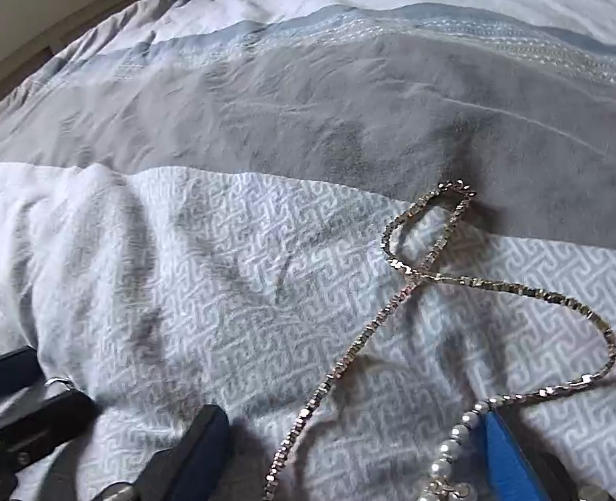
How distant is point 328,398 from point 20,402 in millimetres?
122

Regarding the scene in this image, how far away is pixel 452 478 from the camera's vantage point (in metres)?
0.082

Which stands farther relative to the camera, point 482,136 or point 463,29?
point 463,29

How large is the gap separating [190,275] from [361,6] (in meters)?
0.336

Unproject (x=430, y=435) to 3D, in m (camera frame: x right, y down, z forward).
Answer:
(0.029, 0.045, 0.090)

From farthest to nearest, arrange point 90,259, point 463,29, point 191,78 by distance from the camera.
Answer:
1. point 191,78
2. point 463,29
3. point 90,259

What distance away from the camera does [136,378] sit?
12.1cm

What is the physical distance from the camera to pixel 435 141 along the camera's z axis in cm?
16.2

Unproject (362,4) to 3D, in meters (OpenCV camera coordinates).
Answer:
(0.046, -0.251, 0.359)

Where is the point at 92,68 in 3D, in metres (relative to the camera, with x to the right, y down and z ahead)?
(-0.328, -0.282, 0.515)

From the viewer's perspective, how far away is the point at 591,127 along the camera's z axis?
0.497ft

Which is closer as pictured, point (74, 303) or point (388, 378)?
point (388, 378)

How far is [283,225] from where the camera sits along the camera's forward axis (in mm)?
150

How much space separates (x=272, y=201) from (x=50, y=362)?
4.33 inches

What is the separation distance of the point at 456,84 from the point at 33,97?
26.16 inches

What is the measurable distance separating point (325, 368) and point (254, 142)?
0.126 m

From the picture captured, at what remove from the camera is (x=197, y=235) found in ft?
0.525

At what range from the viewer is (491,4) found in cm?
30.9

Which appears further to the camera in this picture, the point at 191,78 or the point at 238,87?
the point at 191,78

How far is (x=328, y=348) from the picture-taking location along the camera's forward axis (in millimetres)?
113

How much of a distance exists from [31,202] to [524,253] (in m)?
0.299

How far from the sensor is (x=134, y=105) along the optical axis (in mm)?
311

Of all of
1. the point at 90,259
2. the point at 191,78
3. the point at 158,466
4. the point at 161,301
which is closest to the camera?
the point at 158,466
